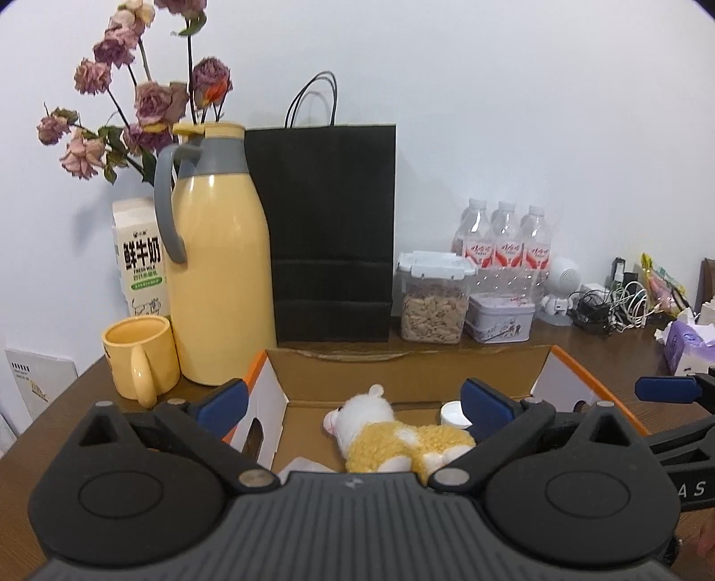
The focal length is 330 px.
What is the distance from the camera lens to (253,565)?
36 mm

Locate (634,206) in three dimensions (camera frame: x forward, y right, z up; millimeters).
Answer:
(576, 674, 223)

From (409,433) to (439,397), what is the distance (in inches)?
5.12

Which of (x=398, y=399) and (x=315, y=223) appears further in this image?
(x=315, y=223)

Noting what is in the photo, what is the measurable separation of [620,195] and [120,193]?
1101mm

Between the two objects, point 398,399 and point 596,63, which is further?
point 596,63

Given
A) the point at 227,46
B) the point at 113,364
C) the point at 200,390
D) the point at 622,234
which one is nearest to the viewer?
the point at 113,364

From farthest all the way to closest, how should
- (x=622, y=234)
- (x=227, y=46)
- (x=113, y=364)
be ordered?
(x=622, y=234), (x=227, y=46), (x=113, y=364)

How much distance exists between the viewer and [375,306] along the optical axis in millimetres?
505

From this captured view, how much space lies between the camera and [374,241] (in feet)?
1.571

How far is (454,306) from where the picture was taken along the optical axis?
489mm

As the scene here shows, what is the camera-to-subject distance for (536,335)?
542 millimetres

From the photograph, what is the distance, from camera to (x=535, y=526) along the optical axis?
41mm

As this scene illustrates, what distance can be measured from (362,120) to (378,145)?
13.6 cm

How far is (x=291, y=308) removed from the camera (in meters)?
0.507

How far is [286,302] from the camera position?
50.5 centimetres

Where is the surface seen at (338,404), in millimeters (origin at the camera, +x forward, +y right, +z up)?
(350, -19, -114)

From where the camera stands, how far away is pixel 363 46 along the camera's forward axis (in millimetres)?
478

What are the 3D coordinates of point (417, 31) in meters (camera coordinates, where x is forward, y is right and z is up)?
(0.466, 0.114, 0.498)

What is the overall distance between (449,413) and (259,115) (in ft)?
1.816

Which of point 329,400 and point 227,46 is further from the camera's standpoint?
point 227,46

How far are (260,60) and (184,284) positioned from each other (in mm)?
442

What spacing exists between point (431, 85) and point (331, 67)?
0.181 m
